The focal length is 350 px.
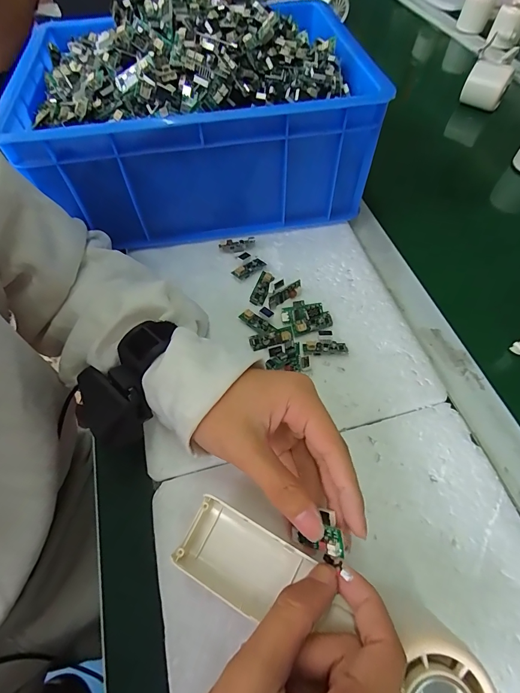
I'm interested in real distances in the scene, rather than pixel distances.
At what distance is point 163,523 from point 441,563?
7.50 inches

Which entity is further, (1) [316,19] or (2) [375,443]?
(1) [316,19]

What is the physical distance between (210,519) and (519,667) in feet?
0.662

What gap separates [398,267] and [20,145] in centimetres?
36.1

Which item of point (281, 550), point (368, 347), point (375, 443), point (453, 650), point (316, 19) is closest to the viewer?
point (453, 650)

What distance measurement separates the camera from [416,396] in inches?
11.38

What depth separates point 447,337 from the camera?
33.2cm

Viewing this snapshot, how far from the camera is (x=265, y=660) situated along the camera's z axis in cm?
14.5

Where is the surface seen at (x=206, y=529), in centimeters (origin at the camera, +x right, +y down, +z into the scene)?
(-3.2, 11.1, 21.0)

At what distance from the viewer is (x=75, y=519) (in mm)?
380

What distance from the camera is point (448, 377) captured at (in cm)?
31.0

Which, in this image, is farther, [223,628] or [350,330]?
[350,330]

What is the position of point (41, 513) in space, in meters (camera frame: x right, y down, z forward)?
(-0.177, 0.136, 0.282)

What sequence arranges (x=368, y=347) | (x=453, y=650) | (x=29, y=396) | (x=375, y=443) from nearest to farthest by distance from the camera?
(x=453, y=650) < (x=29, y=396) < (x=375, y=443) < (x=368, y=347)

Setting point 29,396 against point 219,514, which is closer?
point 219,514

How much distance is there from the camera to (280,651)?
0.149 meters

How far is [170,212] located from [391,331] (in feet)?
0.814

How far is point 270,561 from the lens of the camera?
7.92 inches

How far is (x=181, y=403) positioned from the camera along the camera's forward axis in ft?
0.704

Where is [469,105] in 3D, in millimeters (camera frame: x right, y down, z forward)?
(334, -385, 552)

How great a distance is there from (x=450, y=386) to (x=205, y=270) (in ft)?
0.839

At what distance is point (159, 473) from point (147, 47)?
35.0cm

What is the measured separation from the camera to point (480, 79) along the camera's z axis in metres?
0.521
